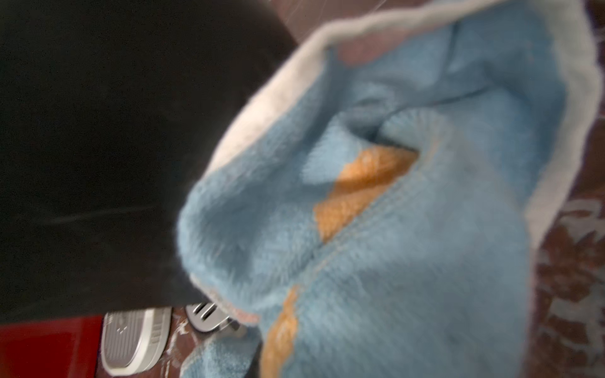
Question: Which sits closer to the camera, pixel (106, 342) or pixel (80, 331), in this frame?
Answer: pixel (106, 342)

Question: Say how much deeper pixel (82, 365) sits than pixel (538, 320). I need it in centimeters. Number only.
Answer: 20.4

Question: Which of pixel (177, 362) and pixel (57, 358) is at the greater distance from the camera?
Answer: pixel (57, 358)

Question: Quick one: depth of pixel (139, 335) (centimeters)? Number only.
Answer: 22.2

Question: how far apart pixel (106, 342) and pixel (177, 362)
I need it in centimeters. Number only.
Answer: 12.0

